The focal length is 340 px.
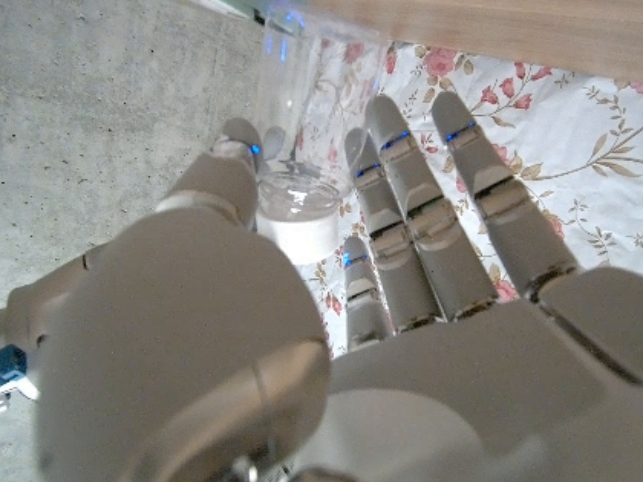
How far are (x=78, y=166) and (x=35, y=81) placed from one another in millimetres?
139

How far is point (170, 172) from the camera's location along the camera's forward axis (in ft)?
2.642

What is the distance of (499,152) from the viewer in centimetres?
47.9

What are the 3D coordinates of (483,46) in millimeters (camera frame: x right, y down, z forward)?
(216, -237, 437)

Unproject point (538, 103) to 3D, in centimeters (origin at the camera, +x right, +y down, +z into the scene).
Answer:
(29.3, -17.1, 43.6)

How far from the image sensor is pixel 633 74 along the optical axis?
1.088 feet

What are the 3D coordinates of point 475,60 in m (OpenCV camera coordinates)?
(0.236, -0.253, 0.503)

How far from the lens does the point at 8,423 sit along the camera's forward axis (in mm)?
846

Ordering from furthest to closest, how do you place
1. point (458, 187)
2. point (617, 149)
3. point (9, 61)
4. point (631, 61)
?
point (9, 61) > point (458, 187) > point (617, 149) > point (631, 61)

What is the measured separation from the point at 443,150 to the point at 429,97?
9.2cm

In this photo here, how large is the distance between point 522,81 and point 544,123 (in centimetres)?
6.3

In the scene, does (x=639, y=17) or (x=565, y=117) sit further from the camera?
(x=565, y=117)

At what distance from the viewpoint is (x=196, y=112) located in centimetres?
78.3

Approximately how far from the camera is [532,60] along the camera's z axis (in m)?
0.416

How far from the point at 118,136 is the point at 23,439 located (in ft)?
2.335

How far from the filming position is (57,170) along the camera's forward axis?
2.257ft

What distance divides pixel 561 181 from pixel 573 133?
0.055 metres

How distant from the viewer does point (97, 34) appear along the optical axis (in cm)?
63.9

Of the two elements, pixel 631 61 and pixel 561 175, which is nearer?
pixel 631 61

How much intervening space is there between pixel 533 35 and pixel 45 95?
0.749 m

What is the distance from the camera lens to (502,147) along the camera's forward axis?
1.561ft

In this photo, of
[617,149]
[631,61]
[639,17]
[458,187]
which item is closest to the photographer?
[639,17]

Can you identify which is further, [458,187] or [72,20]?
[72,20]
